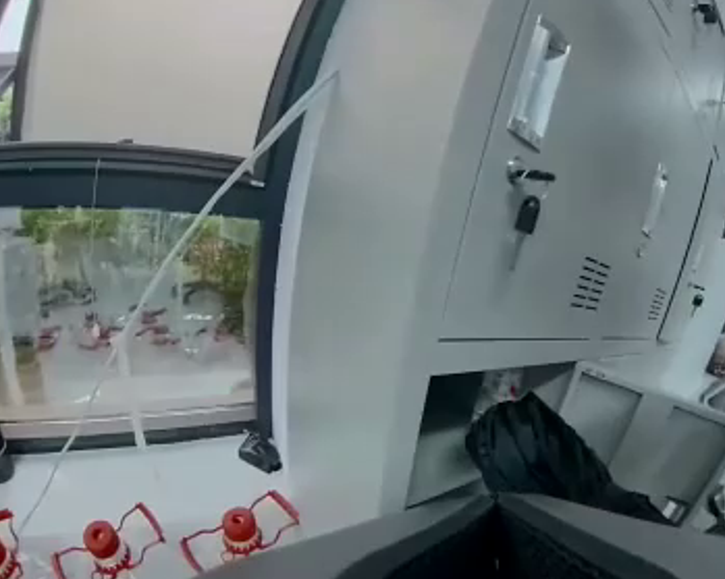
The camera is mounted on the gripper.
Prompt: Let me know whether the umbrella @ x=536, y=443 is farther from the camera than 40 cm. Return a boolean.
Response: false

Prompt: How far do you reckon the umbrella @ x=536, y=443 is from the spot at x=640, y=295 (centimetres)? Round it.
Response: 35 cm

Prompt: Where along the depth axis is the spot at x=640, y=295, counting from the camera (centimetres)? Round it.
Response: 37 cm

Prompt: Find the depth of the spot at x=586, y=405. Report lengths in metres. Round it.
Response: 0.34 m

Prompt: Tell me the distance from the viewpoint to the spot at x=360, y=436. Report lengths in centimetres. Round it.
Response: 30 cm

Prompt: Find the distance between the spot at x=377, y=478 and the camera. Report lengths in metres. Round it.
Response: 0.27 m

